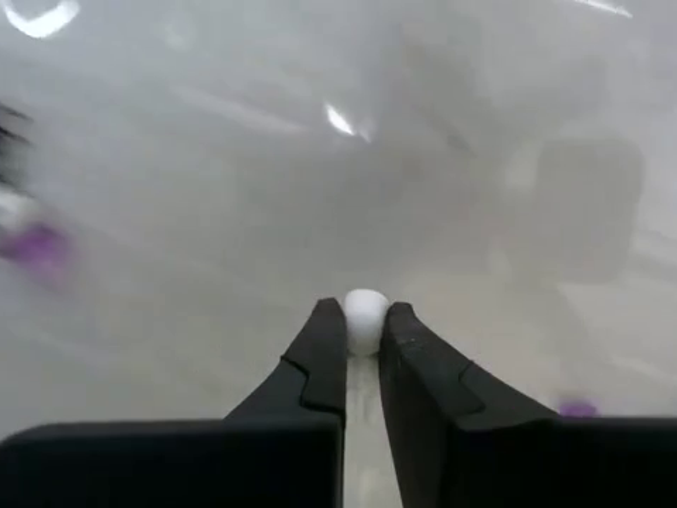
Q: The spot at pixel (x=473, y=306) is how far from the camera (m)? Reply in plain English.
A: The camera sees the spot at pixel (x=473, y=306) at a depth of 0.125 meters.
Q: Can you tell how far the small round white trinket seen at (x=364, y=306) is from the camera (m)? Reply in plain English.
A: Measured from the camera, the small round white trinket seen at (x=364, y=306) is 0.102 meters away.
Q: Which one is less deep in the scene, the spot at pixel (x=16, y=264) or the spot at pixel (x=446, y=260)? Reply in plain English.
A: Looking at the spot at pixel (x=16, y=264) and the spot at pixel (x=446, y=260), the camera sits closer to the spot at pixel (x=446, y=260).
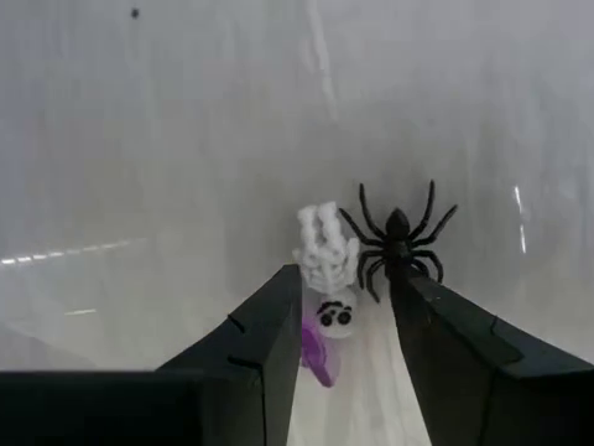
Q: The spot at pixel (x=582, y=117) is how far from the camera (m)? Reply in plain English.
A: The camera sees the spot at pixel (x=582, y=117) at a depth of 0.088 meters.
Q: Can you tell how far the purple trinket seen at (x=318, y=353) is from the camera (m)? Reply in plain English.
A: Measured from the camera, the purple trinket seen at (x=318, y=353) is 0.109 meters away.
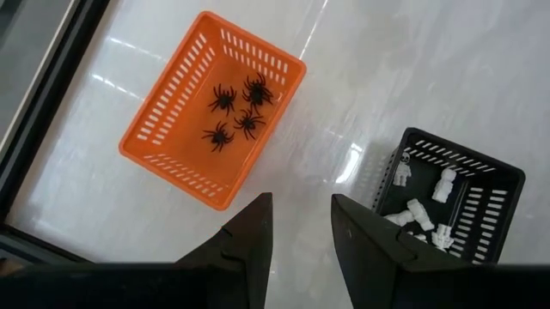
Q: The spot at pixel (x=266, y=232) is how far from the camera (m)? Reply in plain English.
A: The camera sees the spot at pixel (x=266, y=232) at a depth of 0.083 meters.
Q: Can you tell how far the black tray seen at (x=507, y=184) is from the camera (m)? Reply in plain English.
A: Measured from the camera, the black tray seen at (x=507, y=184) is 0.250 meters away.
